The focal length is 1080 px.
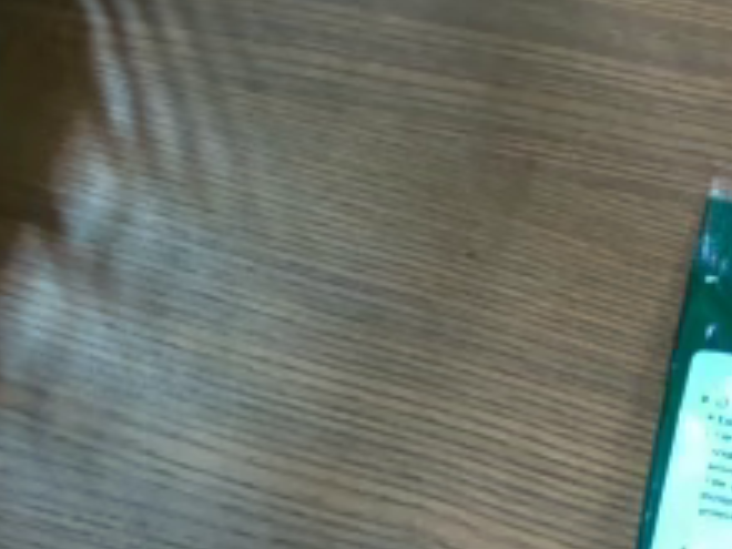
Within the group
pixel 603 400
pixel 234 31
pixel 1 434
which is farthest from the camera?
pixel 234 31

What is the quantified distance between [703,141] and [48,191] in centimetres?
16.7

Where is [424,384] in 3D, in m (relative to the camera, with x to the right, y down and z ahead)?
(0.015, 0.027, 0.264)

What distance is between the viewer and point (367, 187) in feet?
0.920

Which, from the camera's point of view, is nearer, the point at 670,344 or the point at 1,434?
the point at 670,344

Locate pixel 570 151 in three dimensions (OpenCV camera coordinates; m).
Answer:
(0.053, -0.032, 0.275)

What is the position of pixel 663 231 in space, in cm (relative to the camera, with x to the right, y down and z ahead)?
(7.5, -1.1, 26.5)

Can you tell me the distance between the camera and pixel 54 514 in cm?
27.0

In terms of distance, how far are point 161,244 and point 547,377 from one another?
0.102 metres

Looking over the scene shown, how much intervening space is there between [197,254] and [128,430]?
0.046 metres

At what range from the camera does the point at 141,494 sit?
26.8 centimetres

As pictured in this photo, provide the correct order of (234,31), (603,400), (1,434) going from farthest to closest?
(234,31) > (1,434) > (603,400)

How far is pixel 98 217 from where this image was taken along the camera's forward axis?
0.289 m

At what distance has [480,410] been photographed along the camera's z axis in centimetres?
26.0

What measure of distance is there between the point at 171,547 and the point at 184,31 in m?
0.133

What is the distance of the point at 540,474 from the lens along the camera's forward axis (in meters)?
0.254

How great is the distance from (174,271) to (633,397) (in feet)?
0.386

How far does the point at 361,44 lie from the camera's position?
29.2 centimetres

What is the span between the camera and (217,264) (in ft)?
0.920

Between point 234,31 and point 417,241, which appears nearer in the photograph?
point 417,241

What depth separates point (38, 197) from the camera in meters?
0.293

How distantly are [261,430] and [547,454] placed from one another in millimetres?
69

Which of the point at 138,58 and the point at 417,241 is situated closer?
the point at 417,241
